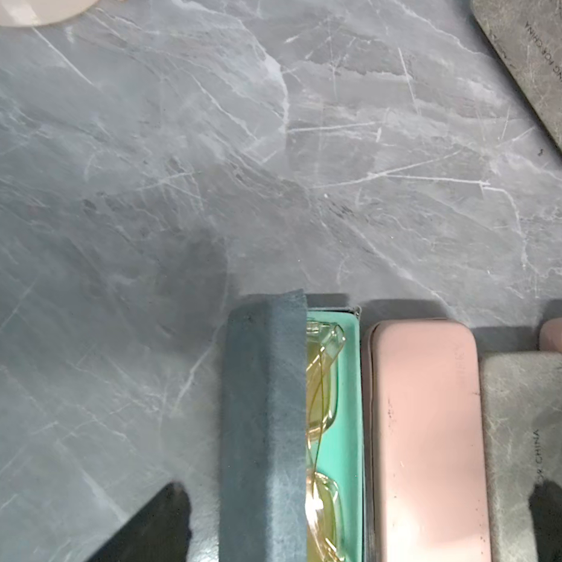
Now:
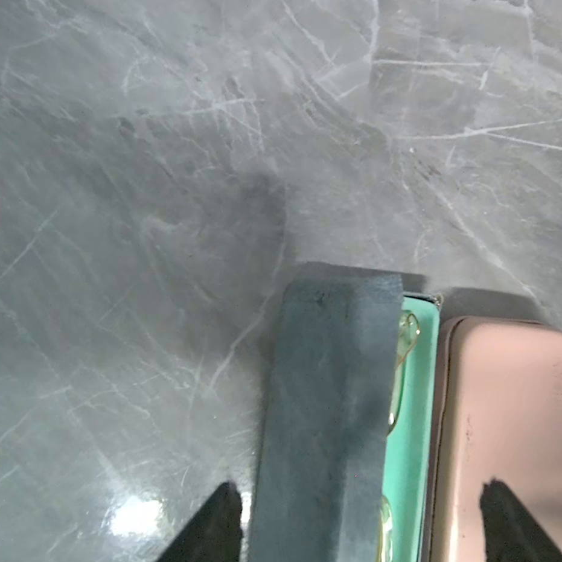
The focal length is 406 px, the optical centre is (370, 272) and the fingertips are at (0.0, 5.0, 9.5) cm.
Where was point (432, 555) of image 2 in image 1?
[375, 521]
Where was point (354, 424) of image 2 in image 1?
[277, 401]
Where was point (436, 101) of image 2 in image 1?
[342, 155]
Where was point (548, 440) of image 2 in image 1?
[458, 410]
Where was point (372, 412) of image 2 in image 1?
[291, 391]
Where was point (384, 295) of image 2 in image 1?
[292, 305]
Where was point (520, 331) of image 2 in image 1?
[424, 326]
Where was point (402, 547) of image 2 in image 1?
[351, 518]
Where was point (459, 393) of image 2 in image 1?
[379, 382]
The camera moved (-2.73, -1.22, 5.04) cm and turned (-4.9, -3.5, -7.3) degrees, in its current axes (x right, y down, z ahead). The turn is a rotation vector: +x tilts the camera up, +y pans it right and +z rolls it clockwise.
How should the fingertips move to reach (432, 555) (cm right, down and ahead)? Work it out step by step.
In image 1: (375, 521)
Lens distortion: small
Corrected for the turn = (375, 521) rotated by (4.9, 3.5, 7.3) degrees = (371, 476)
Shift in y = 476 - 555 = -79 px
Pixels from centre = 476 - 272 = 204 px
Depth = (focal length * move down - pixels from centre * move ahead) / shift = (406 * (-1.22) - 204 * 5.04) / (-79) = (-495.32 - 1028.16) / (-79) = -1523.48 / (-79) = 19.3 cm
Right of the camera ~ 3.0 cm
Down from the camera ~ 12.7 cm
Offset = (right, down, depth) - fingertips = (3.0, 12.7, 19.3) - (0.0, 5.0, 9.5) = (3.0, 7.7, 9.8) cm
Would the fingertips close on that exact spot? no
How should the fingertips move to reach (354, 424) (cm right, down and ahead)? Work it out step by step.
In image 1: (277, 401)
Lens distortion: small
Corrected for the turn = (277, 401) rotated by (4.9, 3.5, 7.3) degrees = (292, 352)
Shift in y = 352 - 424 = -72 px
Pixels from centre = 352 - 272 = 80 px
Depth = (focal length * move down - pixels from centre * move ahead) / shift = (406 * (-1.22) - 80 * 5.04) / (-72) = (-495.32 - 403.2) / (-72) = -898.52 / (-72) = 12.5 cm
Right of the camera ~ -0.5 cm
Down from the camera ~ 4.4 cm
Offset = (right, down, depth) - fingertips = (-0.5, 4.4, 12.5) - (0.0, 5.0, 9.5) = (-0.5, -0.6, 3.0) cm
Would the fingertips close on that exact spot? no
